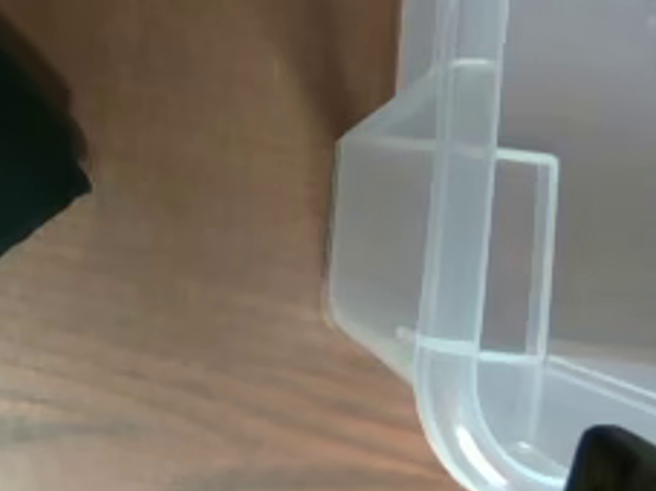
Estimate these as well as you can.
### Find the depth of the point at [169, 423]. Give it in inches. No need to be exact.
12 inches

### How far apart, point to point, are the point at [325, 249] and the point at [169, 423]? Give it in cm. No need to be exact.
8 centimeters

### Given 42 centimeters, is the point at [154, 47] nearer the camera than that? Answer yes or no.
yes

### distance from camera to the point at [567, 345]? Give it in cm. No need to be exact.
35 centimeters

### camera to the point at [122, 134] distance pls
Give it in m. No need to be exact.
0.31 meters

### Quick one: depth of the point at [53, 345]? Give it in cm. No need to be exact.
30 centimeters

